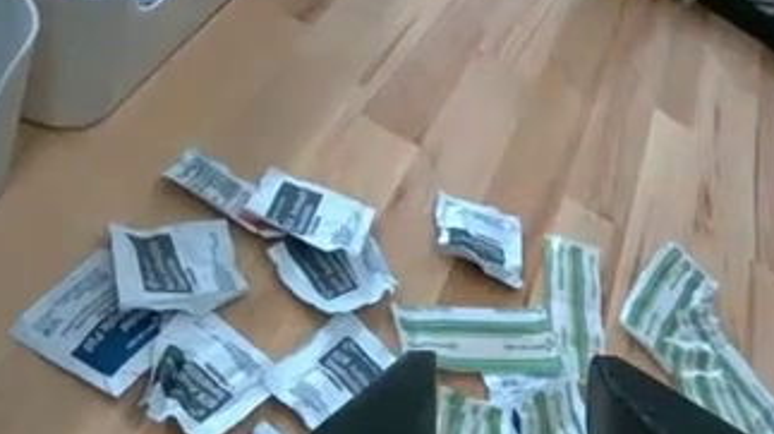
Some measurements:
the green-white strip near (x=672, y=322) z-depth:
43.4 cm
the white sachet near (x=176, y=262) width:
5.0 cm
